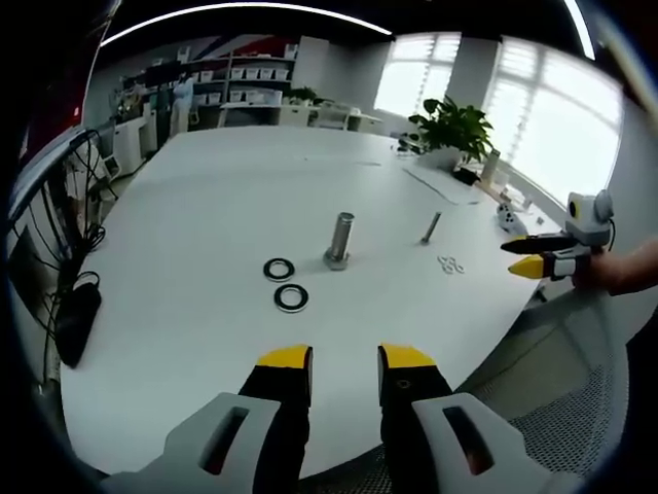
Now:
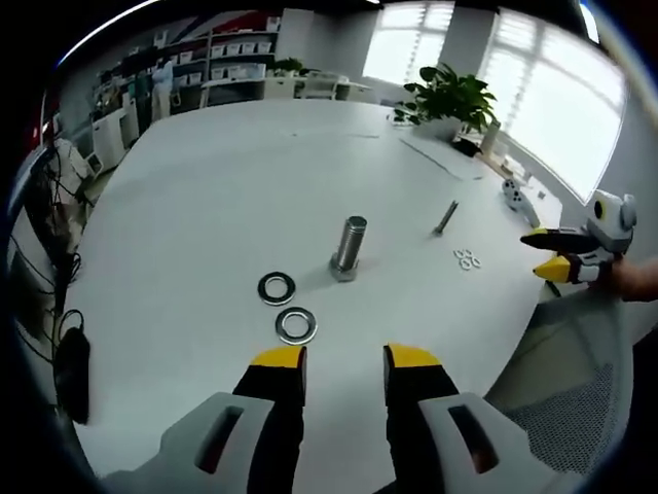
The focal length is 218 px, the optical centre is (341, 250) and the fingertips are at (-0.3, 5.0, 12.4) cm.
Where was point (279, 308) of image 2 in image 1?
[279, 283]
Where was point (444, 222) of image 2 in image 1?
[430, 232]
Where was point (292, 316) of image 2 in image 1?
[289, 291]
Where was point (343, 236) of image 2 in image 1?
[336, 229]
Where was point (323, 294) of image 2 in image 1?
[317, 278]
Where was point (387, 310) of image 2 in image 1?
[371, 296]
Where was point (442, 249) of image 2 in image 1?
[428, 255]
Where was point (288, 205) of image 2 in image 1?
[294, 211]
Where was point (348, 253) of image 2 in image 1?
[340, 244]
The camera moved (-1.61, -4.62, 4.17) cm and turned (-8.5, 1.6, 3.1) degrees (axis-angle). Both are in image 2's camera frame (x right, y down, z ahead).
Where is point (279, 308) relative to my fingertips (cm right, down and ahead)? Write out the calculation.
Same point in image 1: (279, 283)
Lens distortion: small
With the camera's turn undone = (279, 283) rotated by (8.5, -1.6, -3.1) degrees = (274, 254)
Disparity in y = 254 - 308 = -54 px
Pixels from centre = 254 - 250 = 4 px
Depth = (focal length · move down - pixels from centre · move ahead) / disparity = (218 · (-4.62) - 4 · 4.17) / (-54) = (-1007.16 - 16.68) / (-54) = -1023.84 / (-54) = 19.0 cm
Right of the camera ≈ -5.8 cm
Down from the camera ≈ 5.4 cm
From the fingertips = (right, down, depth) - fingertips = (-5.8, 5.4, 19.0) - (-0.3, 5.0, 12.4) = (-5.5, 0.4, 6.6) cm
Between the fingers? no
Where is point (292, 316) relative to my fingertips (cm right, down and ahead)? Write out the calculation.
Same point in image 1: (289, 291)
Lens distortion: small
With the camera's turn undone = (289, 291) rotated by (8.5, -1.6, -3.1) degrees = (285, 261)
Disparity in y = 261 - 316 = -55 px
Pixels from centre = 261 - 250 = 11 px
Depth = (focal length · move down - pixels from centre · move ahead) / disparity = (218 · (-4.62) - 11 · 4.17) / (-55) = (-1007.16 - 45.87) / (-55) = -1053.03 / (-55) = 19.1 cm
Right of the camera ≈ -4.6 cm
Down from the camera ≈ 6.1 cm
From the fingertips = (right, down, depth) - fingertips = (-4.6, 6.1, 19.1) - (-0.3, 5.0, 12.4) = (-4.3, 1.1, 6.7) cm
Between the fingers? no
